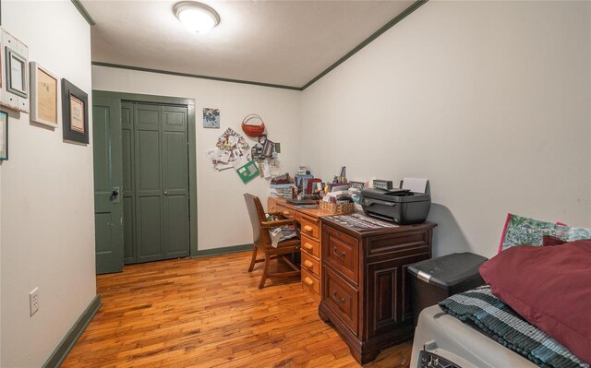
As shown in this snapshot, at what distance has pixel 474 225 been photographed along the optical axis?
158 centimetres

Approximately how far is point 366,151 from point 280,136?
1661mm

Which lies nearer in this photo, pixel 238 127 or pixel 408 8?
pixel 408 8

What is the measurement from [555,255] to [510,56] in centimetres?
112

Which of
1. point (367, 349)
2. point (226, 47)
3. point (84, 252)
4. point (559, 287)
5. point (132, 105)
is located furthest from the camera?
point (132, 105)

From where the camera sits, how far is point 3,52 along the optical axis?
3.66 ft

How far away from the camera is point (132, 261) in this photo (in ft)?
10.3

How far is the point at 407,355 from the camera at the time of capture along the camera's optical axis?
5.14ft

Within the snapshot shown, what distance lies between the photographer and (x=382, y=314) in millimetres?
1582

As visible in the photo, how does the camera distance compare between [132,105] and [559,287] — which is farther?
[132,105]

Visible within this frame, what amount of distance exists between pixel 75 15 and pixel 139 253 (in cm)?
257

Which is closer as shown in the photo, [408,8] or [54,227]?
[54,227]

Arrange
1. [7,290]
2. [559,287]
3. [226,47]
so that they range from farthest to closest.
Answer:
[226,47]
[7,290]
[559,287]

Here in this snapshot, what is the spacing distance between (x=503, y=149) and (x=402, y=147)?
73 cm

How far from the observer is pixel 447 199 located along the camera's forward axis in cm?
175

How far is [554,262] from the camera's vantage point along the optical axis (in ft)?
2.85

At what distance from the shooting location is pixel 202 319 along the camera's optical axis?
6.52 ft

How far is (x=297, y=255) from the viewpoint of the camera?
3160 mm

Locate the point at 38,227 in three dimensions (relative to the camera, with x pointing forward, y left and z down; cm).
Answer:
(139, 147, 25)

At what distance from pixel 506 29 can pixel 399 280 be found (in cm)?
163

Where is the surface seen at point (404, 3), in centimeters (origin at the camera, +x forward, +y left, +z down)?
(191, -86, -141)

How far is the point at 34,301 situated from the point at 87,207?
85cm

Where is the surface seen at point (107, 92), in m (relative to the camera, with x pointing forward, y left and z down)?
(2.94, 2.27, -1.10)
